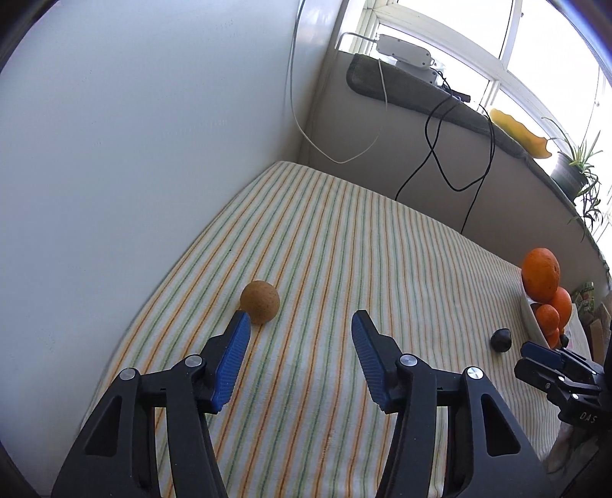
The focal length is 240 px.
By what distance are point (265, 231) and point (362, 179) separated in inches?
13.39

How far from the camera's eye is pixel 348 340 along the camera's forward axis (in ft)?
0.475

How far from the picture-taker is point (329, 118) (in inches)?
15.58

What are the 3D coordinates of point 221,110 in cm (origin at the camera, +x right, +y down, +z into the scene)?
(-5.5, -10.0, 13.4)

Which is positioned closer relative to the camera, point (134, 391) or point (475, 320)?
point (134, 391)

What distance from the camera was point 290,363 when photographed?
12.5 cm

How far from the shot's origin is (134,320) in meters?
0.115

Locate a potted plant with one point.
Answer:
[577,168]

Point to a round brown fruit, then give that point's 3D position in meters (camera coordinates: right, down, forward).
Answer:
(260, 302), at (-0.024, 0.027, 0.132)

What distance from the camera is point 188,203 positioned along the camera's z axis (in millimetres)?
146

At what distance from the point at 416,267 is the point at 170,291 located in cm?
21.4

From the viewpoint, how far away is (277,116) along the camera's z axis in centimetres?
24.1

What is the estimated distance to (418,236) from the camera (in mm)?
250

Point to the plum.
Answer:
(502,339)

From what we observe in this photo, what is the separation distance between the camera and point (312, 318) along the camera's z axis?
15.1 centimetres

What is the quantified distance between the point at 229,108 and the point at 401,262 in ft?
0.654

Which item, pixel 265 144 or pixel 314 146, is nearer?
pixel 265 144

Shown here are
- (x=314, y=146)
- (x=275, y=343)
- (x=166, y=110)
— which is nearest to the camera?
(x=166, y=110)

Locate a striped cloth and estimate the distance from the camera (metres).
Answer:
(344, 245), 0.208 metres

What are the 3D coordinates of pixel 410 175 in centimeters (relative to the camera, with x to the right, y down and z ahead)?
(22.3, -16.3, 42.6)

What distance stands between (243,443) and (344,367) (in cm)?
7.4
